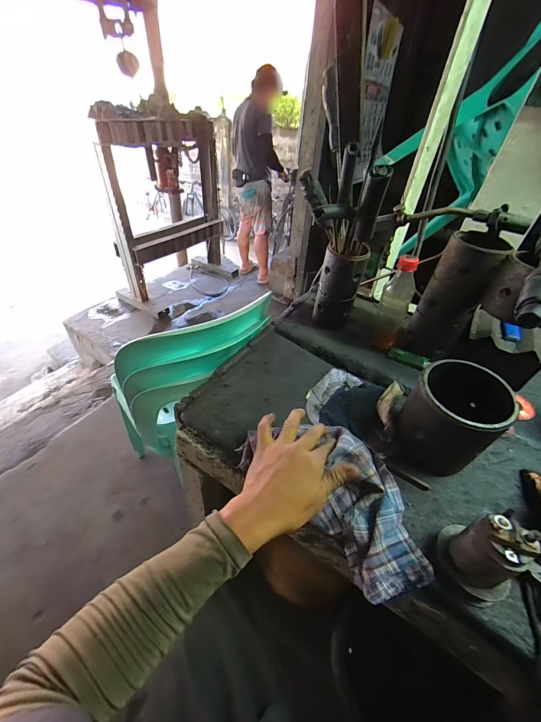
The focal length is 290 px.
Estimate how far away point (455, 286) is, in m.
0.478
